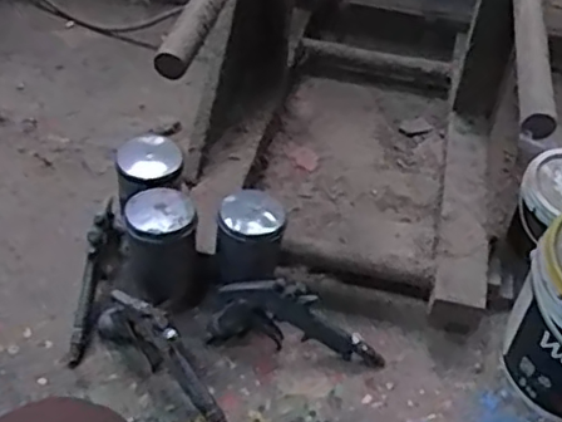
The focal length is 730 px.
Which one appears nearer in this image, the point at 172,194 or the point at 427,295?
the point at 172,194

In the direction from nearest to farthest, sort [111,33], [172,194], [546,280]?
[546,280]
[172,194]
[111,33]

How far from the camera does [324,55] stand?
1253 mm

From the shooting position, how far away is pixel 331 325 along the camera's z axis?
0.87 metres

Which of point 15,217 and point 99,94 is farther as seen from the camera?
point 99,94

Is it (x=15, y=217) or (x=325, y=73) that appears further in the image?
(x=325, y=73)

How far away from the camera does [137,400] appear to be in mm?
850

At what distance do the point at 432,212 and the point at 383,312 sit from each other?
0.19 m

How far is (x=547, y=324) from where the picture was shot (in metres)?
0.76

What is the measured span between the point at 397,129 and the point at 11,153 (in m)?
0.60

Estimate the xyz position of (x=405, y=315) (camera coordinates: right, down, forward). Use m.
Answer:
(0.163, 0.137, 0.946)

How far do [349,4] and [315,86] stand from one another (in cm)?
19.7

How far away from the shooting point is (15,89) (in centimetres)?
123.6

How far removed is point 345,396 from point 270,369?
3.75 inches

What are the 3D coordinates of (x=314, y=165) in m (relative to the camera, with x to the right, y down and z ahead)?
(0.051, -0.070, 1.109)

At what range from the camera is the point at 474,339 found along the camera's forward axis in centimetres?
92.2

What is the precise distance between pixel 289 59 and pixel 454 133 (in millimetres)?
303

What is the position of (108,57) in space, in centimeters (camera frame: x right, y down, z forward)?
(-29.9, -26.7, 129.0)

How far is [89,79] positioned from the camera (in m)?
1.24

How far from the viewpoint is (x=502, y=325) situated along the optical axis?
3.079 ft

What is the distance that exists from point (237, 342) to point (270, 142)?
35.6cm

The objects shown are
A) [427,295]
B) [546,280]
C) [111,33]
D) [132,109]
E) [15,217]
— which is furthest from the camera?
[111,33]

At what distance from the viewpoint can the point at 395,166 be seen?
1127 millimetres
